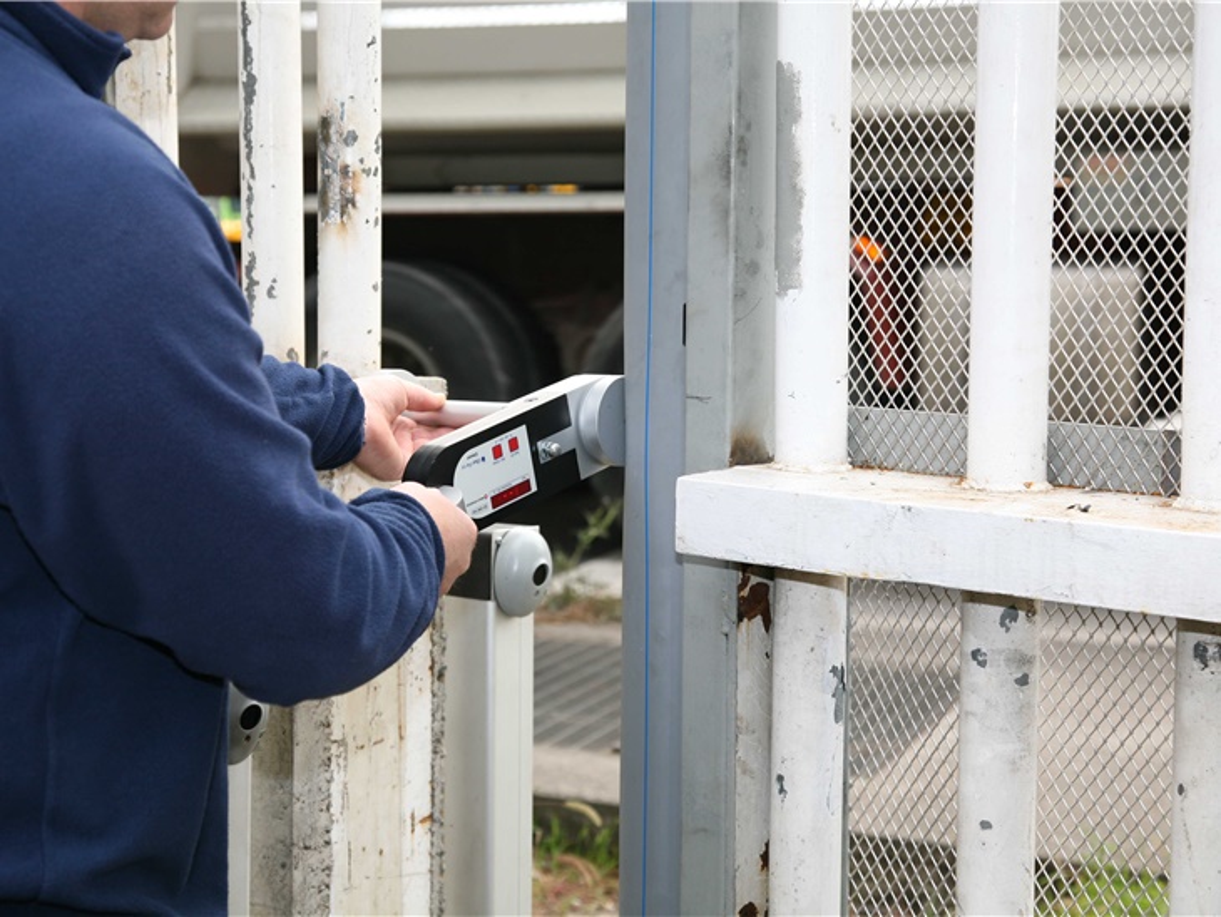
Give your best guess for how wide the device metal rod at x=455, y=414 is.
About 2.4 cm across.
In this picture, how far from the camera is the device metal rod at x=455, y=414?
233.3 cm.
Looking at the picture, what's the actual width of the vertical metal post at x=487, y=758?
8.3 cm or so.
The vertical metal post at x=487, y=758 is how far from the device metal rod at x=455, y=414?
It comes to 34.4 cm.
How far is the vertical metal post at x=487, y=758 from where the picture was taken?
Maybe 228.8 cm.
